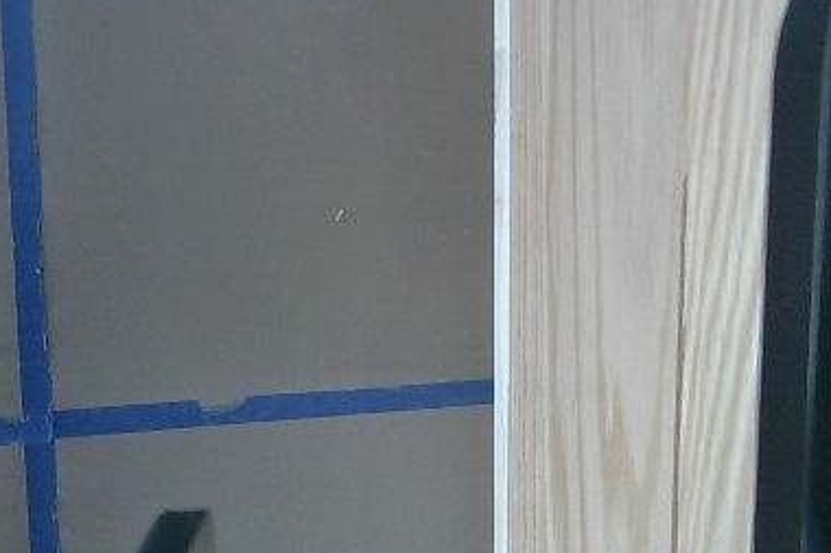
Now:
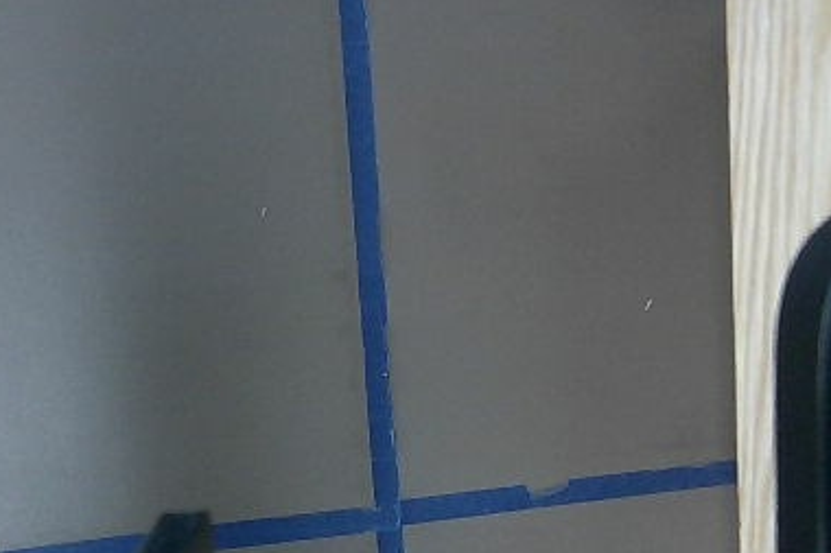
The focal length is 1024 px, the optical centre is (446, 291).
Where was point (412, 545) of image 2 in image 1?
[65, 460]
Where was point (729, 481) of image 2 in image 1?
[424, 407]
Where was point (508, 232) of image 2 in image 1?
[183, 126]
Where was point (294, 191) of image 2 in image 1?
out of view
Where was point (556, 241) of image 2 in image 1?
[237, 140]
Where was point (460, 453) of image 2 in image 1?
[123, 363]
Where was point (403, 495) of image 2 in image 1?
[56, 405]
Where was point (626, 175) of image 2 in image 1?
[317, 75]
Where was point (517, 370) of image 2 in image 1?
[190, 276]
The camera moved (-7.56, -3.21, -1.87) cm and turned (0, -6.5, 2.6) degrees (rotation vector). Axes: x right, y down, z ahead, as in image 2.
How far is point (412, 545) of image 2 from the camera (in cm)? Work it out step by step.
Same point in image 1: (65, 460)
Lens distortion: small
Corrected for the turn = (65, 460) rotated by (0, 6.5, -2.6) degrees = (200, 468)
Disparity in x = 200 - 412 = -212 px
Pixels from centre = 200 - 446 = -246 px
Depth = (focal length * move right - pixels from centre * move ahead) / disparity = (1024 * (-7.56) - (-246) * (-1.87)) / (-212) = (-7741.44 - 460.02) / (-212) = -8201.46 / (-212) = 38.7 cm
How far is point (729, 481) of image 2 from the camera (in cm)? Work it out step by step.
Same point in image 1: (424, 407)
Lens distortion: small
Corrected for the turn = (424, 407) rotated by (0, 6.5, -2.6) degrees = (546, 406)
Disparity in x = 546 - 729 = -183 px
Pixels from centre = 546 - 446 = 100 px
Depth = (focal length * move right - pixels from centre * move ahead) / disparity = (1024 * (-7.56) - 100 * (-1.87)) / (-183) = (-7741.44 - (-187)) / (-183) = -7554.44 / (-183) = 41.3 cm
